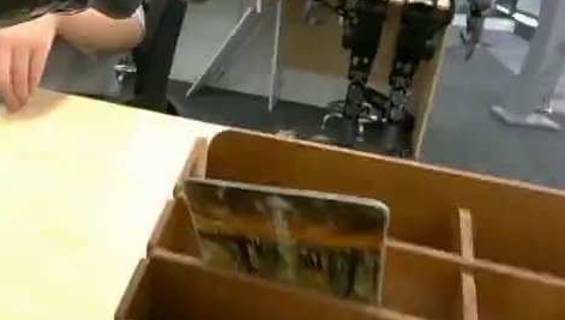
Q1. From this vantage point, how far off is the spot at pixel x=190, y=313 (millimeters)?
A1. about 161 mm

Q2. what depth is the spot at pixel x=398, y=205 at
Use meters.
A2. about 0.19 m

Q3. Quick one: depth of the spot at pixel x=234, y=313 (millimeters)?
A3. about 158 mm

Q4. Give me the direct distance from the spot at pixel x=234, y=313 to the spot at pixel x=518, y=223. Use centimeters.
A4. about 10 cm

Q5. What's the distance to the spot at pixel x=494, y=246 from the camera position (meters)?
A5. about 0.19 m

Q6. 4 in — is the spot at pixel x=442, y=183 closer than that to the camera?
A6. nope

